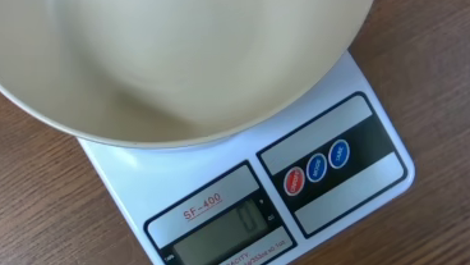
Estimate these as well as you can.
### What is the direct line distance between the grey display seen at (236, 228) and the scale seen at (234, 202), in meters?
roughly 0.014 meters

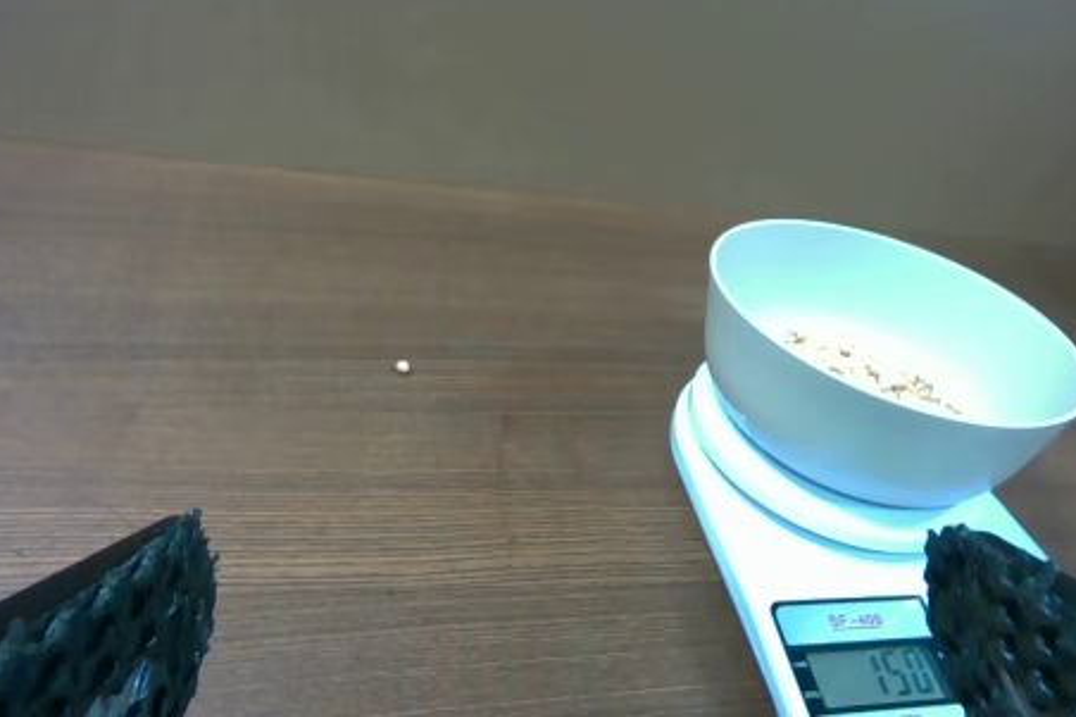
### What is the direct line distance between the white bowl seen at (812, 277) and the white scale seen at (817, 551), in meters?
roughly 0.157 meters

